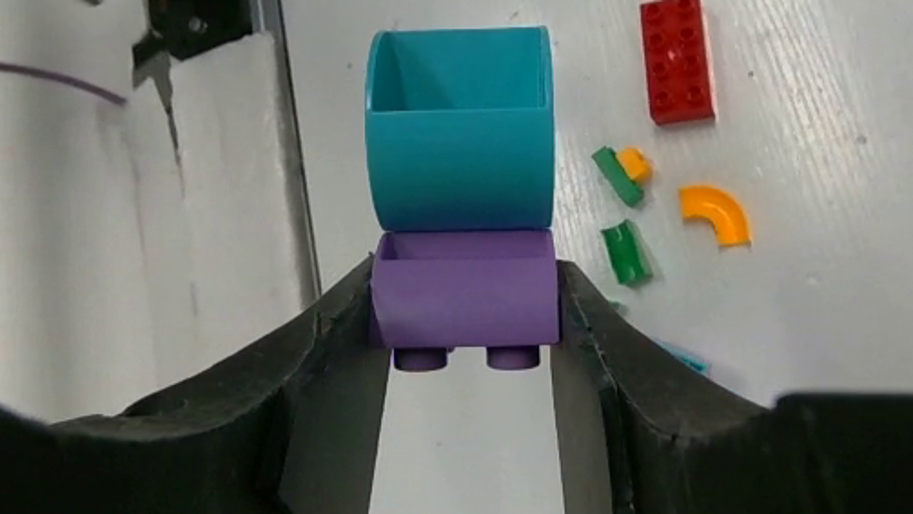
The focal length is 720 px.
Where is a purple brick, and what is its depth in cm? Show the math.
Location: (463, 304)
Edge pixels: (372, 302), (556, 298)
Apparent span = √((556 - 372)² + (302 - 298)²) = 184 px
True span ≈ 3.1 cm
Distance = focal length · true span / apparent span = 720 · 3.1 / 184 = 12.1 cm
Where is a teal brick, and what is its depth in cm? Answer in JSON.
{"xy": [456, 144], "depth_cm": 11.9}
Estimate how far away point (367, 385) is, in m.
0.12
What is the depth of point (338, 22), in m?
0.48
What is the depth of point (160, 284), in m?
0.51
